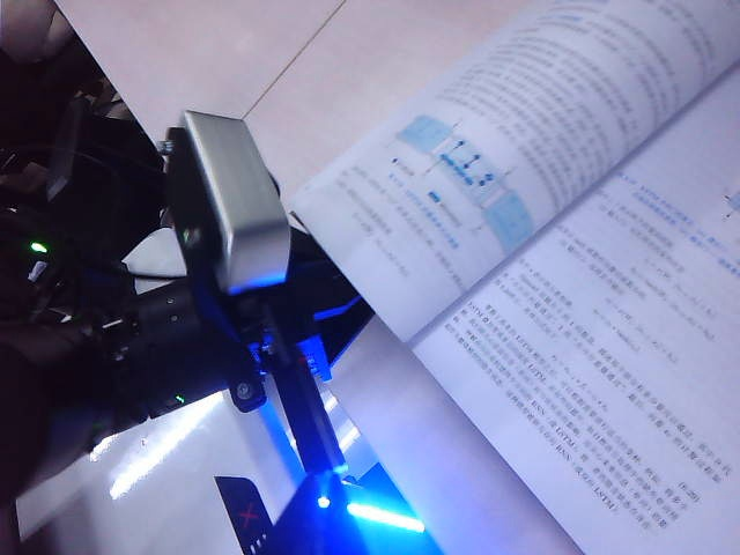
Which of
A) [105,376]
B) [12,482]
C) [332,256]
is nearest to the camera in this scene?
[12,482]

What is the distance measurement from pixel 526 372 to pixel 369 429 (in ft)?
0.354

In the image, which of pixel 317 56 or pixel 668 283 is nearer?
pixel 668 283

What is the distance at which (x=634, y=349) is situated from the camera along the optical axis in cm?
25.4

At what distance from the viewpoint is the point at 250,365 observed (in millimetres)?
240

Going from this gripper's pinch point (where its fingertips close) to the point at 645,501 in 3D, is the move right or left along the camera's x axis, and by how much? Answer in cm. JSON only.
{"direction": "right", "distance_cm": 12.7}

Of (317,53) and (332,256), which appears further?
(317,53)

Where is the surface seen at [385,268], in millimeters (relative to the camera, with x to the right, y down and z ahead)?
(5, -4, 266)

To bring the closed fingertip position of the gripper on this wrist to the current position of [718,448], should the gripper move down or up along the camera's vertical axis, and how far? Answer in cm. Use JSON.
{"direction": "down", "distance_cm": 3.6}

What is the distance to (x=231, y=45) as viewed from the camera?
59.4 centimetres

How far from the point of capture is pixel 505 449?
0.266 meters

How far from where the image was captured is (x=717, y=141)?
27.0 cm

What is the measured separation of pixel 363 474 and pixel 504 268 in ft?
0.487

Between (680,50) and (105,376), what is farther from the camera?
(680,50)

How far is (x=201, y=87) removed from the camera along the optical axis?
593 mm

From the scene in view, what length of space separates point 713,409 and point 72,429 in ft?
0.854

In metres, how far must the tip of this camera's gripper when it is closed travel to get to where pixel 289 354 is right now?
0.130

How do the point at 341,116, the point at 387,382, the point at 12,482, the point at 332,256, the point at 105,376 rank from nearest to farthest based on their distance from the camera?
the point at 12,482
the point at 105,376
the point at 332,256
the point at 387,382
the point at 341,116

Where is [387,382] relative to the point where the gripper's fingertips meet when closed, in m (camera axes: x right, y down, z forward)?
(0.016, 0.030, 0.236)

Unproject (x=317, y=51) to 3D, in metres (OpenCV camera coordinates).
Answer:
(-0.057, -0.215, 0.506)

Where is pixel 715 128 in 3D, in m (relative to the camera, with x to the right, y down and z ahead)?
(0.175, -0.076, 0.273)

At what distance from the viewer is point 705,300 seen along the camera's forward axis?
0.247 m

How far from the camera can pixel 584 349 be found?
26.4cm

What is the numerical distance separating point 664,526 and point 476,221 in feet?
0.526

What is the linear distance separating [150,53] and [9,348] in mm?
632

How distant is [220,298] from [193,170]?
4.5 centimetres

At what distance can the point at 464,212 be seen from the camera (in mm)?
273
